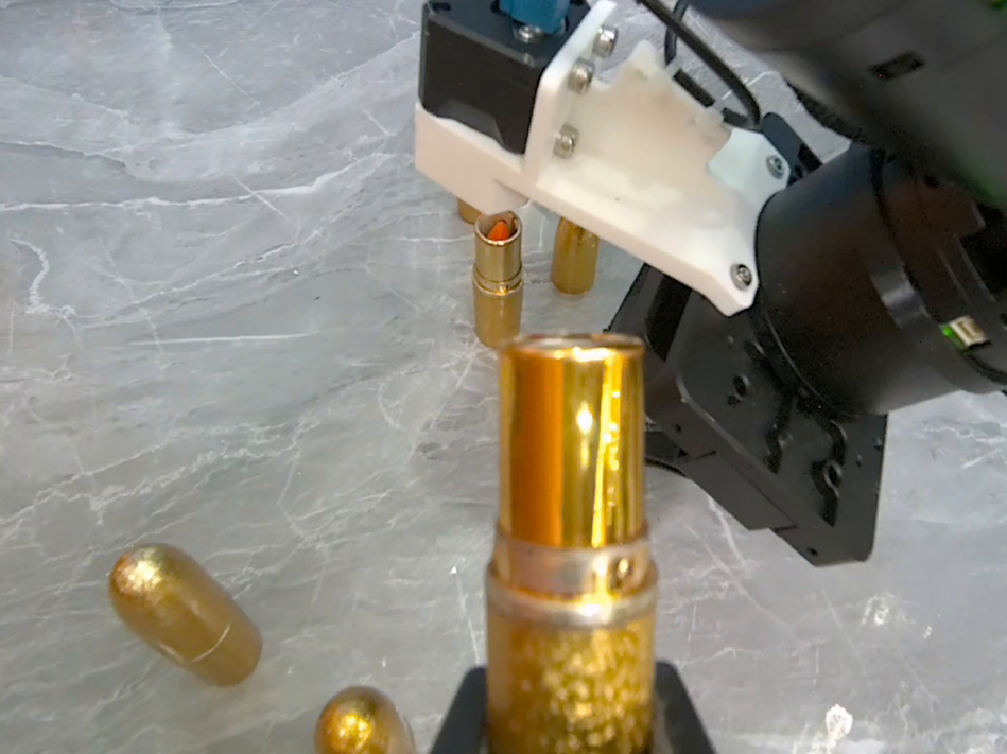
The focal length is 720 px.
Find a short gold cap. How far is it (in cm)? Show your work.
Pixel: (599, 502)
Edges: (500, 441), (643, 441)
Size in the image = 643 - 500 = 143 px
Actual size: about 1.5 cm
Depth = focal length * actual size / size in the image = 720 * 1.5 / 143 = 7.6 cm
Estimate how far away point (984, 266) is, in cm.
13.8
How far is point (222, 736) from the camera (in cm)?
20.4
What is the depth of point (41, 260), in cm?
29.3
